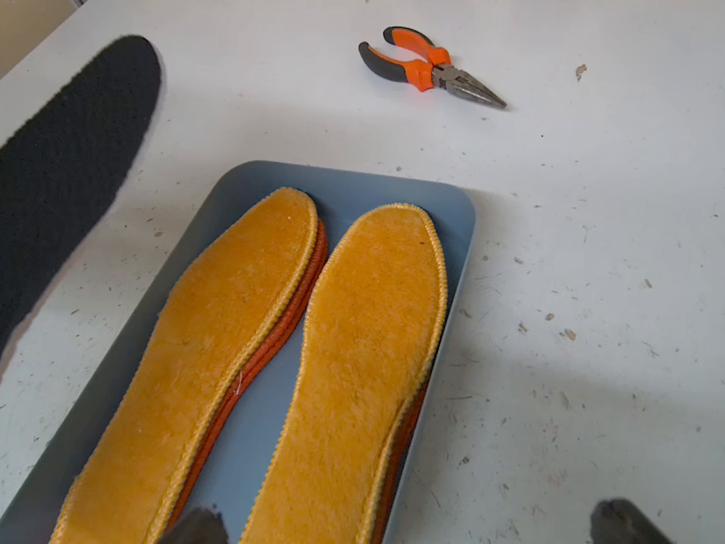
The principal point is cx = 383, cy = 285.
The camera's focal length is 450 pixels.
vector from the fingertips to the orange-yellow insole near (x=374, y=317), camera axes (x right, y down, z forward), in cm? (-1.5, -3.0, 15.5)
